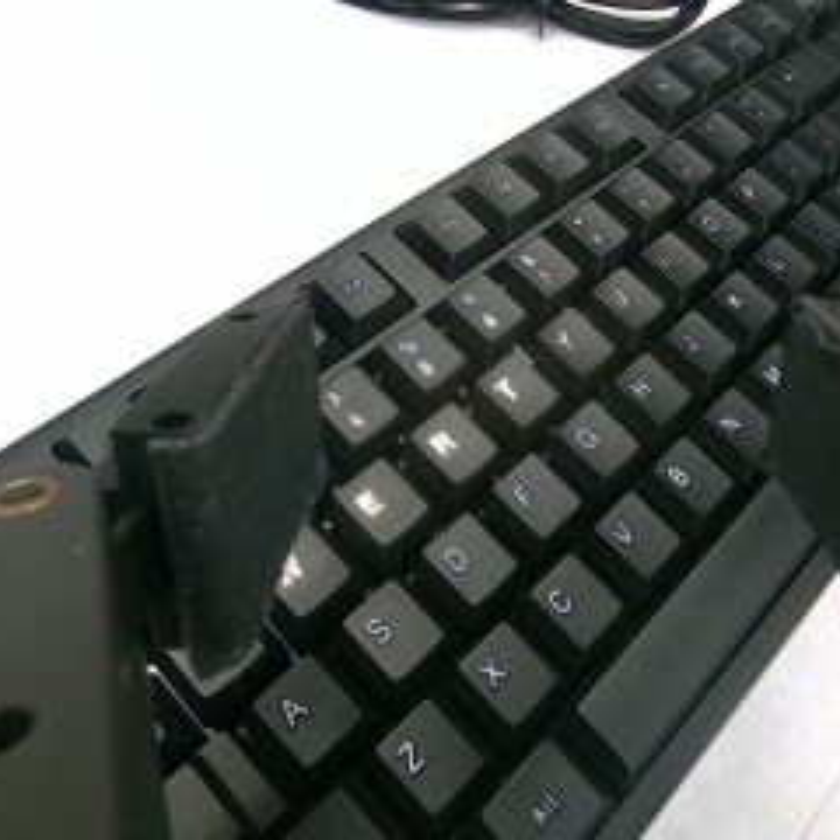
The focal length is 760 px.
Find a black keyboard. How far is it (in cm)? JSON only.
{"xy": [561, 568], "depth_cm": 14.3}
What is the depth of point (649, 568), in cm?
14.6
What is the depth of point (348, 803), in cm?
11.9
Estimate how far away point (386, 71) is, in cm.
23.0
